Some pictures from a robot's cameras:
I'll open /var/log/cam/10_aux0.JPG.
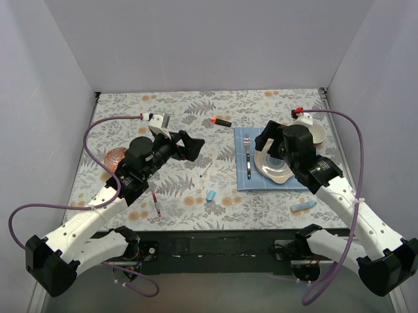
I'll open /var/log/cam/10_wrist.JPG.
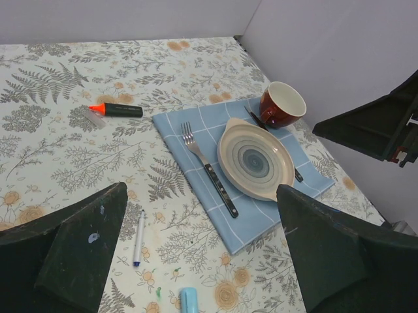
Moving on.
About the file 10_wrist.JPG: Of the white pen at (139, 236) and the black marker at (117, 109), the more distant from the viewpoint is the black marker.
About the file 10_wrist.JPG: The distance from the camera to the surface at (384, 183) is 66.4 cm.
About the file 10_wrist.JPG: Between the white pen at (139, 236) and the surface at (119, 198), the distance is 27.5 cm.
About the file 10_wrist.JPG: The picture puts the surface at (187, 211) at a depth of 44.8 cm.
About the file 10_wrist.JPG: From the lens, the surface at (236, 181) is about 49.0 cm away.
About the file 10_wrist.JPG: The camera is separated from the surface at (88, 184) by 40.7 cm.
